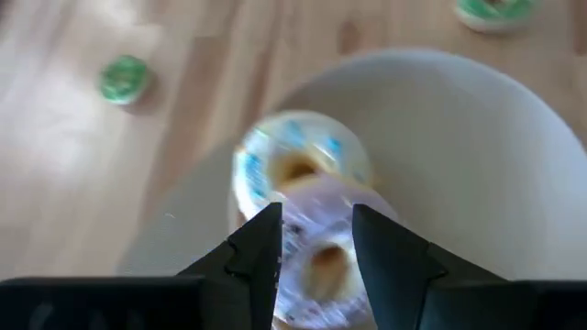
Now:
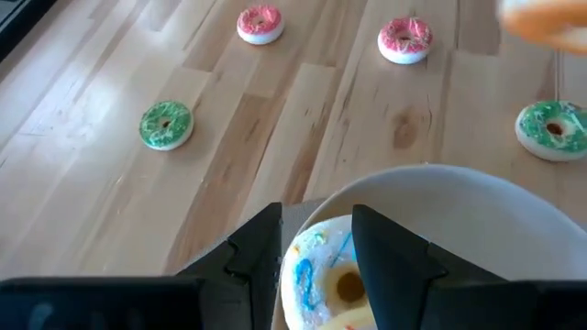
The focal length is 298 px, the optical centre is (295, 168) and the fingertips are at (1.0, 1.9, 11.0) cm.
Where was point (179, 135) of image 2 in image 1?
[138, 85]
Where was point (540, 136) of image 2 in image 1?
[480, 9]
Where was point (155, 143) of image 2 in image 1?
[117, 97]
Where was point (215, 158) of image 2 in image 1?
[173, 101]
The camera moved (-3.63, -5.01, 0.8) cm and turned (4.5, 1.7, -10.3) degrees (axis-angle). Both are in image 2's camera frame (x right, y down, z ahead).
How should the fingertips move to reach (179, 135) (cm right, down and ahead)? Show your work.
Same point in image 1: (138, 85)
Lens distortion: small
Without the rotation = (138, 85) rotated by (-4.5, -1.7, 10.3) degrees = (146, 81)
Shift in y = 81 - 135 = -54 px
Pixels from centre = 81 - 168 = -87 px
Depth = (focal length * move down - pixels from centre * move ahead) / shift = (298 * (-5.01) - (-87) * 0.8) / (-54) = (-1492.98 - (-69.6)) / (-54) = -1423.38 / (-54) = 26.4 cm
Right of the camera = (x - centre x) * depth / focal length = (179 - 295) * 26.4 / 298 = -10.3 cm
Down from the camera = (y - centre y) * depth / focal length = (135 - 168) * 26.4 / 298 = -2.9 cm
Offset = (right, down, depth) - fingertips = (-10.3, -2.9, 26.4) - (1.0, 1.9, 11.0) = (-11.3, -4.8, 15.4) cm
Between the fingers? no
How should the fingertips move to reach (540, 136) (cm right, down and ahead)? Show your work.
Same point in image 1: (480, 9)
Lens distortion: small
Without the rotation = (480, 9) rotated by (-4.5, -1.7, 10.3) degrees = (484, 73)
Shift in y = 73 - 136 = -63 px
Pixels from centre = 73 - 168 = -95 px
Depth = (focal length * move down - pixels from centre * move ahead) / shift = (298 * (-5.01) - (-95) * 0.8) / (-63) = (-1492.98 - (-76)) / (-63) = -1416.98 / (-63) = 22.5 cm
Right of the camera ≈ 18.8 cm
Down from the camera ≈ -2.4 cm
Offset = (right, down, depth) - fingertips = (18.8, -2.4, 22.5) - (1.0, 1.9, 11.0) = (17.8, -4.3, 11.5) cm
Between the fingers? no
